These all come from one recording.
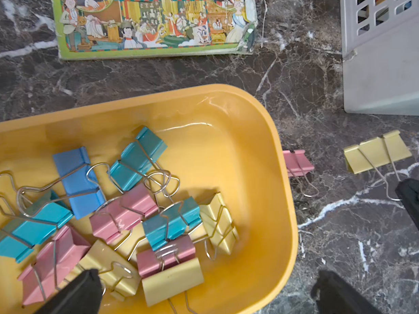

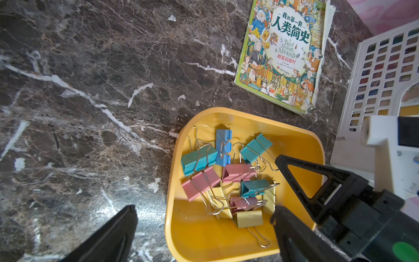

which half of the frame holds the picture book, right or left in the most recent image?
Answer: right
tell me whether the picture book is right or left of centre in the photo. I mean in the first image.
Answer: left
